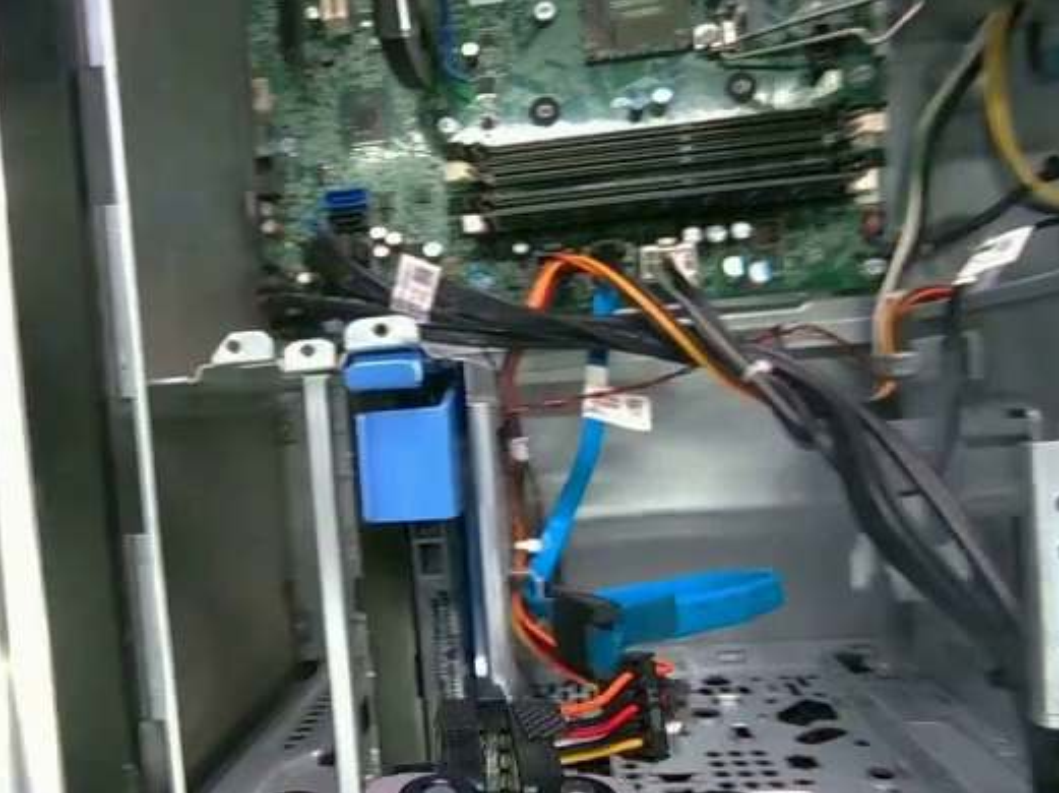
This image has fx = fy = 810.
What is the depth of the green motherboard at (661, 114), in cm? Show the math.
Real size ≈ 24.0 cm
Edge pixels: (255, 114), (883, 114)
Size in the image = 883 - 255 = 628 px
Depth = focal length * real size / size in the image = 810 * 24.0 / 628 = 31.0 cm
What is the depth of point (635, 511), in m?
0.338
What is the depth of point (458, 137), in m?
0.323
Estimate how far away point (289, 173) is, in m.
0.333
